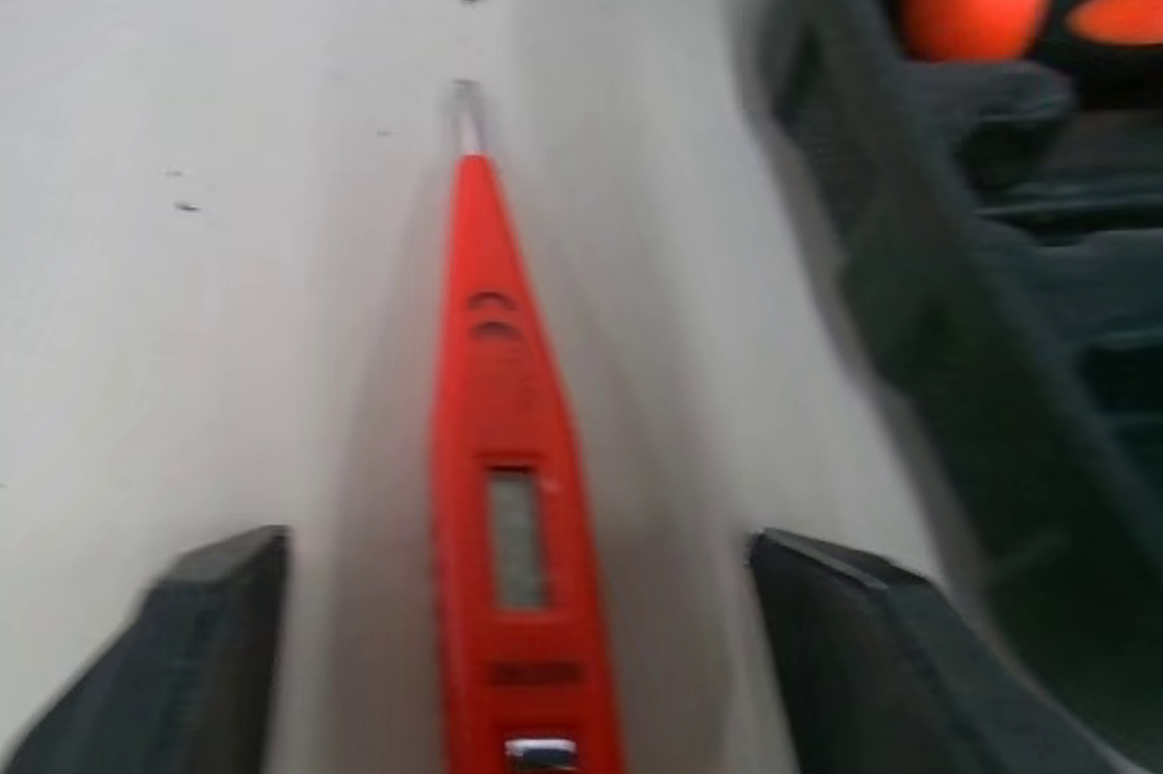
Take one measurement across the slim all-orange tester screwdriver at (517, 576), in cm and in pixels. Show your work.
Real size ≈ 1.6 cm
Opposite edges: (436, 582), (596, 571)
Size in the image = √((596 - 436)² + (582 - 571)²) = 160 px
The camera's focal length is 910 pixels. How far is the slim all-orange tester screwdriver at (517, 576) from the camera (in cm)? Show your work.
Depth = focal length × real size / size in the image = 910 × 1.6 / 160 = 9.1 cm
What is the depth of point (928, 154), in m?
0.102
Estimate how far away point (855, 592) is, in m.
0.080
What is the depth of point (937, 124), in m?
0.107
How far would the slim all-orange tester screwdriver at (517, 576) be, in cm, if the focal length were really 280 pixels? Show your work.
Depth = focal length × real size / size in the image = 280 × 1.6 / 160 = 2.8 cm
